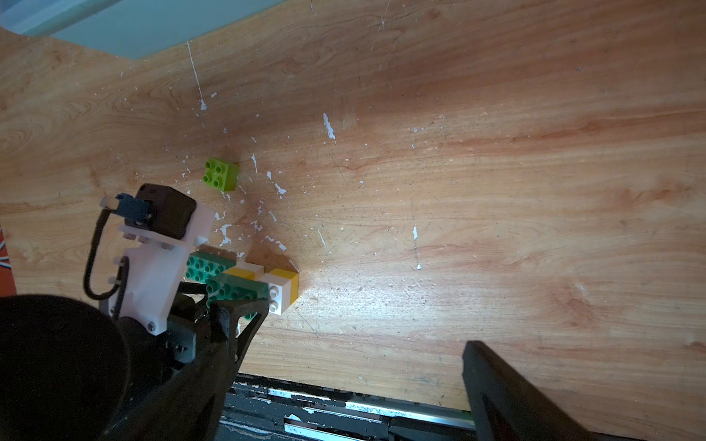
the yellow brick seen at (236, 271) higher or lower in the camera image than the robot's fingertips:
higher
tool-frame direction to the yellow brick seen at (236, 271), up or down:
down
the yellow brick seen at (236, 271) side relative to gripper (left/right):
left
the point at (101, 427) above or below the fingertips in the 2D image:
below
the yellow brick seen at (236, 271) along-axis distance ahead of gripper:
0.16 meters
